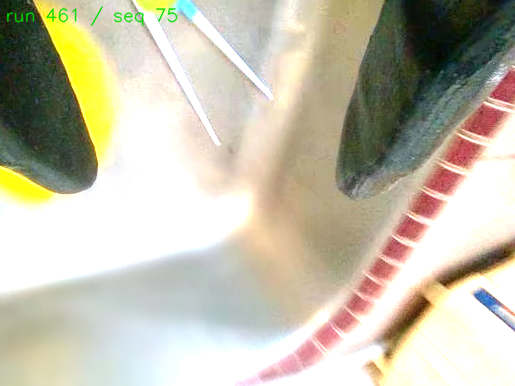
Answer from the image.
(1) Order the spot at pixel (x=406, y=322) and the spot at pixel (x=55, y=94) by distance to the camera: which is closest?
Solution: The spot at pixel (x=55, y=94)
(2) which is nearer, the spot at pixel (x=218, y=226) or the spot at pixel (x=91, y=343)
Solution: The spot at pixel (x=91, y=343)
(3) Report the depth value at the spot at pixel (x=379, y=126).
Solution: ~7.4cm
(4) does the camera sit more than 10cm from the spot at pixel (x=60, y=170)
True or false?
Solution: False
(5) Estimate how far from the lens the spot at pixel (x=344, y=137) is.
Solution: ~9.3cm
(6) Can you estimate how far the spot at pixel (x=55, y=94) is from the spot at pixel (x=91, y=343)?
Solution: ~20.9cm
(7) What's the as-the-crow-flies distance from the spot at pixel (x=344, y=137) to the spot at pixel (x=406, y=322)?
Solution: ~30.5cm
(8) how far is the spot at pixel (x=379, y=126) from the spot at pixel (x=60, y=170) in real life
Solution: ~7.0cm
